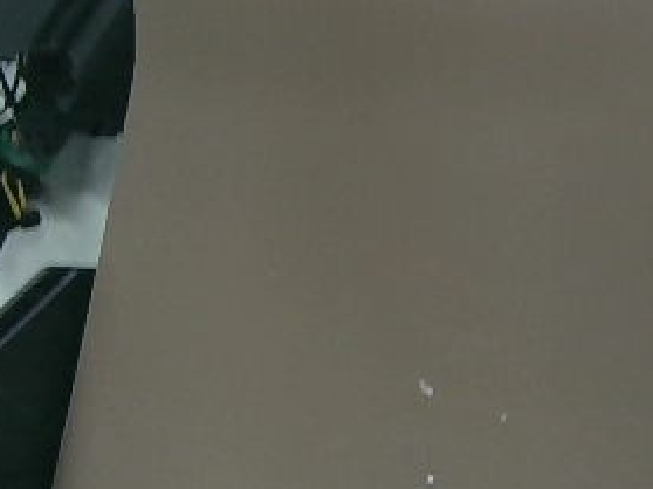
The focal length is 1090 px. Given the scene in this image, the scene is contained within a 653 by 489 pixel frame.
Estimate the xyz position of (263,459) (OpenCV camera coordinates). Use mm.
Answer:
(-28, 97, 489)

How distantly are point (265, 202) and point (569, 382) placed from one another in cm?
16.6

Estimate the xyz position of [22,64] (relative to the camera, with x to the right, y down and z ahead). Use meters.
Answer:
(-0.155, -0.092, 0.576)

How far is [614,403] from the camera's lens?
389mm

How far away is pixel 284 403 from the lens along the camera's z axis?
482mm

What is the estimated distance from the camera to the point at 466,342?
0.43 metres

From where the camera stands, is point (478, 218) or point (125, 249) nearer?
point (478, 218)

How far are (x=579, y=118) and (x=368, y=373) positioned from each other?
0.14 meters

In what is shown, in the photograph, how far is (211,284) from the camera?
1.676 feet

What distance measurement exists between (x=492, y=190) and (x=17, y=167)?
1.224 ft

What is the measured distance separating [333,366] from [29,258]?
327 millimetres

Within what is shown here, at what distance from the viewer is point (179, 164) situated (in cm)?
52.5

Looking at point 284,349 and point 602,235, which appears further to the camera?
point 284,349

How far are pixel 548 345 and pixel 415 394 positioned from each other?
0.209 feet

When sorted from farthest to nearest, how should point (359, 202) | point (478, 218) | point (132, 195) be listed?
1. point (132, 195)
2. point (359, 202)
3. point (478, 218)

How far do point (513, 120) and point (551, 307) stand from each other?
74 mm

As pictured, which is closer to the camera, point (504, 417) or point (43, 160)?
point (504, 417)

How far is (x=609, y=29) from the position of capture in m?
0.40

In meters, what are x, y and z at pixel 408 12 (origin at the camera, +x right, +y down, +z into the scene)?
(0.034, -0.095, 0.450)

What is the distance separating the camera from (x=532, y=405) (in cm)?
40.9

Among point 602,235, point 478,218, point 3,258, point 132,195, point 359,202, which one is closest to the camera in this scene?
point 602,235

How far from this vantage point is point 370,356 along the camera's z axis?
45.5cm

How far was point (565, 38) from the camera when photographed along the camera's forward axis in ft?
1.34
